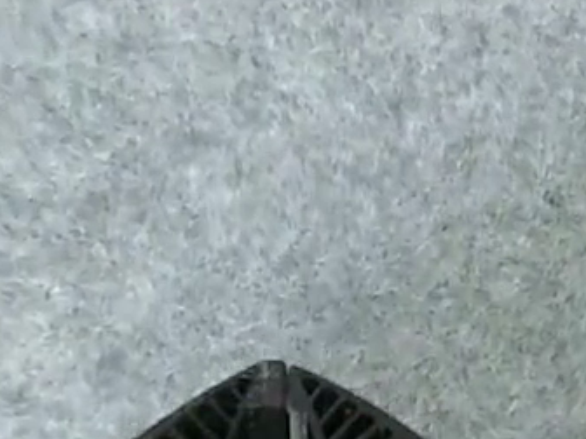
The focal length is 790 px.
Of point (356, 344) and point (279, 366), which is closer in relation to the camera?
point (279, 366)

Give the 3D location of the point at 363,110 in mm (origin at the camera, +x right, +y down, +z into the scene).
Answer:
(14, -21, 153)

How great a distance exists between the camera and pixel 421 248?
15.3 cm

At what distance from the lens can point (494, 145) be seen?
0.508ft

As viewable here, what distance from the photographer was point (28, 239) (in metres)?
0.145

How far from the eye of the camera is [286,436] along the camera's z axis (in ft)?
0.377

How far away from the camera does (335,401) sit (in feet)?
0.379

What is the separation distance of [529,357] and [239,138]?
0.071m

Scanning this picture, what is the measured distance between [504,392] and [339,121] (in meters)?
0.062

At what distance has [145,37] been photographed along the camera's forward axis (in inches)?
5.87

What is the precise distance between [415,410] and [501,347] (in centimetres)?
2.1

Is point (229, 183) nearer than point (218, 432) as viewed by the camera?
No

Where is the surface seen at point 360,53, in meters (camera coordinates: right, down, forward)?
(0.013, -0.032, 0.153)

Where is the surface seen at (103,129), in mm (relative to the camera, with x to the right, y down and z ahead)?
(-35, -16, 148)

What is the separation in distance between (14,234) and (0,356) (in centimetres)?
2.2

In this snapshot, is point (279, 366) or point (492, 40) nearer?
point (279, 366)

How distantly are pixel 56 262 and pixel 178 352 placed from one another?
0.028 metres

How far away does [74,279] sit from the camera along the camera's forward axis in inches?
5.74

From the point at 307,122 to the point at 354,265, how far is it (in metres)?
0.029

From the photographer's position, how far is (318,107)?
152 mm

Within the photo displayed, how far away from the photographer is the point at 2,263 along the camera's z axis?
0.145 meters
